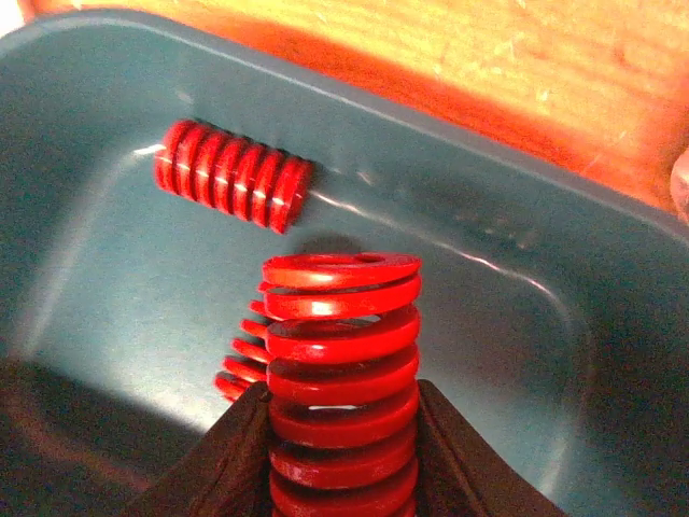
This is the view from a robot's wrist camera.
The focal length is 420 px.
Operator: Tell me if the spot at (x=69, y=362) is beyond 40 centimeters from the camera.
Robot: No
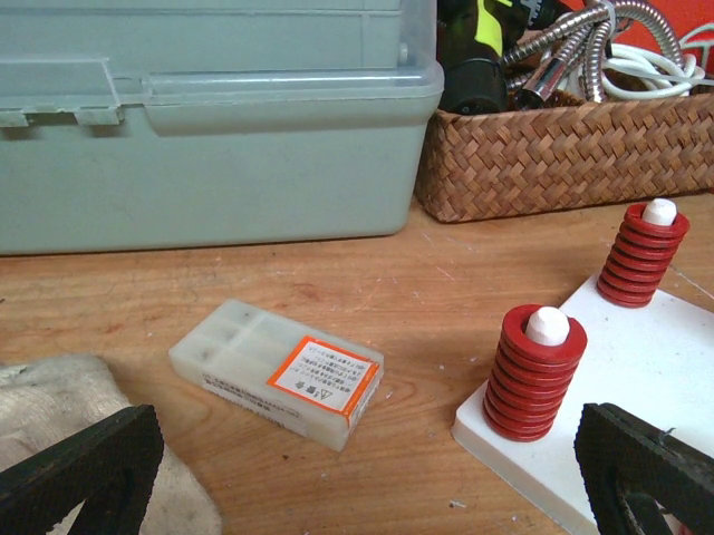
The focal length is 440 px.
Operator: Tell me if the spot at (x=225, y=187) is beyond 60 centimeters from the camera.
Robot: No
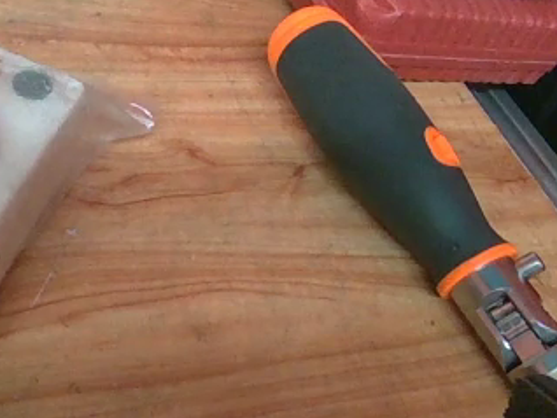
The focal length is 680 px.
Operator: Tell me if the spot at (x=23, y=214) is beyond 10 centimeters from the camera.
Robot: Yes
